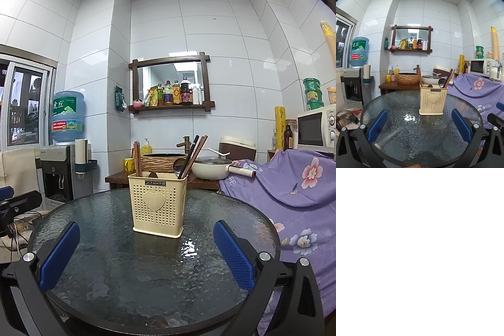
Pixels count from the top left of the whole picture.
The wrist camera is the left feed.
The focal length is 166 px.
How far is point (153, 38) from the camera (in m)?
1.30
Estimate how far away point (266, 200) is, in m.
0.69
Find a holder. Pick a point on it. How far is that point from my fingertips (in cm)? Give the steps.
Where the fingertips would meet: pixel (147, 219), depth ≈ 12.9 cm
Holder: pixel (158, 205), depth ≈ 40.0 cm
Forward = object depth - fingertip depth = 40.0 - 12.9 = 27.1 cm
Right of the fingertips ≈ 2.8 cm
Down from the fingertips ≈ 4.3 cm
Straight-line distance = √(forward² + right² + down²) = √(27.1² + 2.8² + 4.3²) = 27.6 cm
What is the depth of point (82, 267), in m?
0.28
